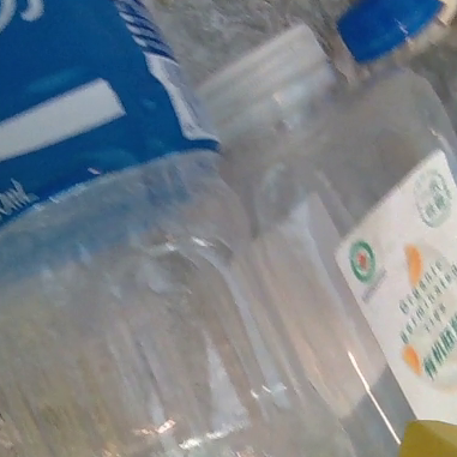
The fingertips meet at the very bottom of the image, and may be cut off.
Does reaching the blue cap near (389,6) mean moving the hand left or right?
Options: right | left

right

distance camera the blue cap near (389,6)
Options: 155 millimeters | 27 millimeters | 48 millimeters | 86 millimeters

155 millimeters

Give the up/down error between the gripper's forward axis and the blue cap near (389,6), measured in the wrist camera view.
Options: down: 84 millimeters | up: 84 millimeters

up: 84 millimeters

